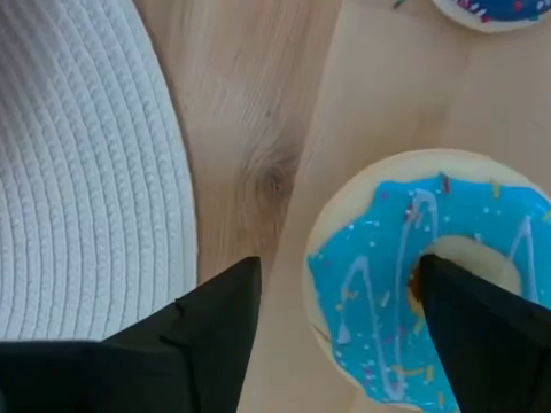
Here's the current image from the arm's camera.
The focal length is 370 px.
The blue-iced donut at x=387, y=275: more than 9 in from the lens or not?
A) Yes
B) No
B

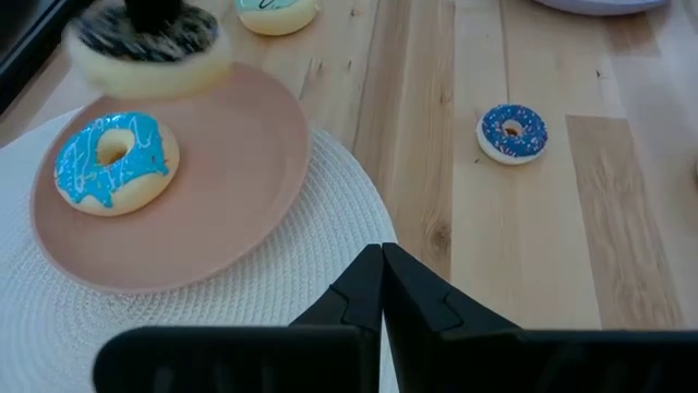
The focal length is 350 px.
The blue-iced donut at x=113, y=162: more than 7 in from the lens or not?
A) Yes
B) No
A

